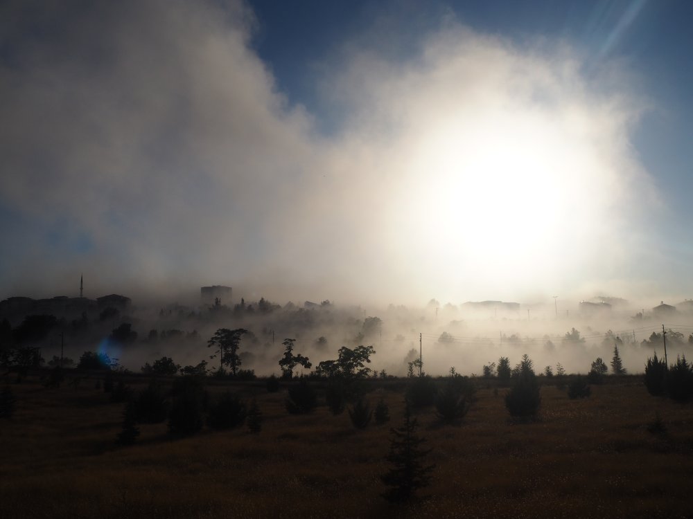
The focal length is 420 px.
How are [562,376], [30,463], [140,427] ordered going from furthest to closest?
[562,376] → [140,427] → [30,463]

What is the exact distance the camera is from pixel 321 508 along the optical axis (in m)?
14.5

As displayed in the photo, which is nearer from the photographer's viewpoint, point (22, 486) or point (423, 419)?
point (22, 486)

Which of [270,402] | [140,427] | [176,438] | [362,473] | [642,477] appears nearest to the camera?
[642,477]

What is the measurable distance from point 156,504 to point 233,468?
624 centimetres

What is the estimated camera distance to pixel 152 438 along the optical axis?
103ft

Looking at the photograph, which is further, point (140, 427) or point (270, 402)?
point (270, 402)

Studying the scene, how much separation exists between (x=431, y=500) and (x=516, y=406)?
2094cm

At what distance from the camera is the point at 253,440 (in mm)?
28297

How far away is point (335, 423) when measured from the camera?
35344 millimetres

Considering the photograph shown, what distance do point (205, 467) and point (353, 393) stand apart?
33430mm

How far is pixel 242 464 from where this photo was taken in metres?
21.9

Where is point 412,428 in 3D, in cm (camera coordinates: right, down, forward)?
(232, 593, 1478)

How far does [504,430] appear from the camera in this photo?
27.7 metres

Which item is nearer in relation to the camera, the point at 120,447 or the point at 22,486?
the point at 22,486

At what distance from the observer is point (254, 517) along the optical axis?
44.8 feet

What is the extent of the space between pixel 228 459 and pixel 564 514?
1687cm

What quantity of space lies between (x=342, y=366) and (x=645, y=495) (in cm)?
5517

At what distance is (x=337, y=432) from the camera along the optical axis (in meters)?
30.3

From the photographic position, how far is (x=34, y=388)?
59.1 m

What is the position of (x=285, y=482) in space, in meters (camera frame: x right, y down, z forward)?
(-2.61, 9.62, 18.11)

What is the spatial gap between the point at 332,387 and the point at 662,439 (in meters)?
28.3

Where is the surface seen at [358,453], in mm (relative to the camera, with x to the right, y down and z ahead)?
(664, 10644, 23047)
